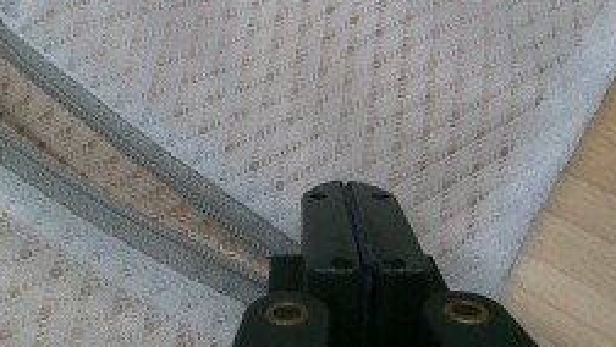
Say whether pixel (130, 306) sits closer to the lens than pixel (231, 45) does. Reply YES or NO.
=> YES
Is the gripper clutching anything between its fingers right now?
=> No, nothing visible between them
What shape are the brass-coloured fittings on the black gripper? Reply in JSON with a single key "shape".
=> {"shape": "ring"}
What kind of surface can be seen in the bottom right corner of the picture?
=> A light wooden surface
Which one is more distant from the lens: the grey zipper teeth seen at (86, 189) or pixel (360, 230)?
=> the grey zipper teeth seen at (86, 189)
